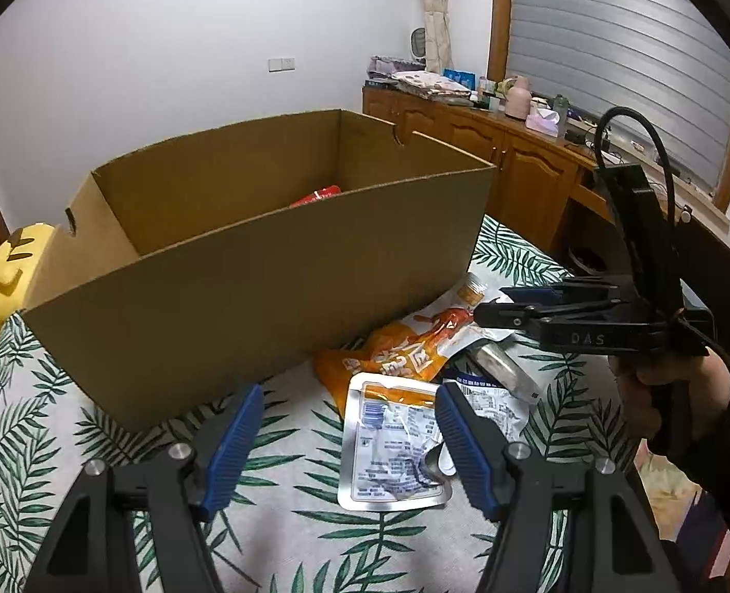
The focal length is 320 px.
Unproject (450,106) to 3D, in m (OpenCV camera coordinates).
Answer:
(0.459, -1.002, 1.415)

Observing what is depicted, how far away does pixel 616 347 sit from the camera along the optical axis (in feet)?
0.439

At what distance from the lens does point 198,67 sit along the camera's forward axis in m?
1.257

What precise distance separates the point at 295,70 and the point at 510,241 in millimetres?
1934

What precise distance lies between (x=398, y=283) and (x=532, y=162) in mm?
1323

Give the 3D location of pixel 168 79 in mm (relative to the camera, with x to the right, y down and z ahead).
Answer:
(-1070, -1227, 1200)

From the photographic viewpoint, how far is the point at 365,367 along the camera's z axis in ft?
0.674

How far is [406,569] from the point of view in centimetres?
12.4

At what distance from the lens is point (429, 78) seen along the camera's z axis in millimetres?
1519

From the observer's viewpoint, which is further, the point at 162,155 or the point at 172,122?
the point at 172,122

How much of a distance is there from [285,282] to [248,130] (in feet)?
0.793

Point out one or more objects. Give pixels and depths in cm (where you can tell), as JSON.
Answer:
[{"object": "yellow plush toy", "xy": [2, 267]}, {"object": "orange packet", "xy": [400, 354], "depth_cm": 21.4}, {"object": "open cardboard box", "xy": [261, 283], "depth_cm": 15.4}, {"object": "red packet", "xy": [315, 198]}, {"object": "silver packet", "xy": [395, 441], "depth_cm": 16.7}]

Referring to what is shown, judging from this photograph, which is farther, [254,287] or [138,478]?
[254,287]

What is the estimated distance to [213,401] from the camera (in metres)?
0.191

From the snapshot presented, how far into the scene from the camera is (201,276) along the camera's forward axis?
12.9cm

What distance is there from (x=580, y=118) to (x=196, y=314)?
186.8cm

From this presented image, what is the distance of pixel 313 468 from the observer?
0.167m

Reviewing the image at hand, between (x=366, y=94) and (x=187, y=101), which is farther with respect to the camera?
(x=366, y=94)
